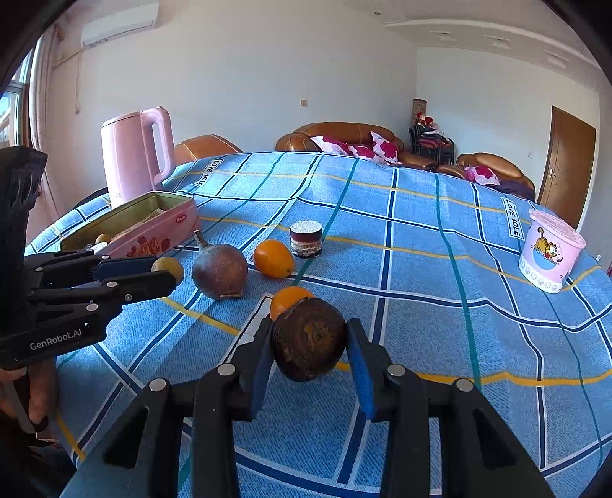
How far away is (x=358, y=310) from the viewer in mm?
183

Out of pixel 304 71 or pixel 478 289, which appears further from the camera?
pixel 304 71

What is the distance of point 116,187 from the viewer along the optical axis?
0.35m

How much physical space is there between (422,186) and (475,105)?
4.14 m

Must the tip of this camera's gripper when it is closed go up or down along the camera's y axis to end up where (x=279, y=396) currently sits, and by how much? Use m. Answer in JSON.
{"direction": "down", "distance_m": 0.042}

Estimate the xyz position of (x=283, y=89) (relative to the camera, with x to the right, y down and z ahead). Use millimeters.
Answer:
(-285, -1977, 2125)

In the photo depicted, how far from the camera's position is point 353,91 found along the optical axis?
2600 millimetres

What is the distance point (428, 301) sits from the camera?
184mm

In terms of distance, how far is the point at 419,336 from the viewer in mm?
155

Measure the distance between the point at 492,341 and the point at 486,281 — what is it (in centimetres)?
8.9

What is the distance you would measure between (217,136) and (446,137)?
3652 mm

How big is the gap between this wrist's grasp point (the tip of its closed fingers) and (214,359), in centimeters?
7.3

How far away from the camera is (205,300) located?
0.624 feet

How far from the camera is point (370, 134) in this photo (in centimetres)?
275.4

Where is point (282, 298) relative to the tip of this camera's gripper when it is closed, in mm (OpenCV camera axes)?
(-19, -13, 29)

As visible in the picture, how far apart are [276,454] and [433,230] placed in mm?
314

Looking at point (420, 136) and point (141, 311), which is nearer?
point (141, 311)

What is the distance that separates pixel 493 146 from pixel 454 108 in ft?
3.11

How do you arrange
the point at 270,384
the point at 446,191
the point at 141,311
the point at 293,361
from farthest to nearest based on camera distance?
1. the point at 446,191
2. the point at 141,311
3. the point at 270,384
4. the point at 293,361

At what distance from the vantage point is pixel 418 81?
10.045ft

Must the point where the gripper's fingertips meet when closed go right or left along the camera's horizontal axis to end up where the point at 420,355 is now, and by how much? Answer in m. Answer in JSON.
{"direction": "right", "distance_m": 0.077}

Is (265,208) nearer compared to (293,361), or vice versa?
(293,361)

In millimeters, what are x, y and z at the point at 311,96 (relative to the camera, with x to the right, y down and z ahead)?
(35, -2044, 2347)

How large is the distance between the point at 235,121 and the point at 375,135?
5.896 ft

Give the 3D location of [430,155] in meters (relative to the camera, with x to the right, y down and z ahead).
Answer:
(1.951, -1.729, 3.116)

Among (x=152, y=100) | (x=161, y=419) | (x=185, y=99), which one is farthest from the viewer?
(x=185, y=99)

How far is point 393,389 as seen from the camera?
0.07 m
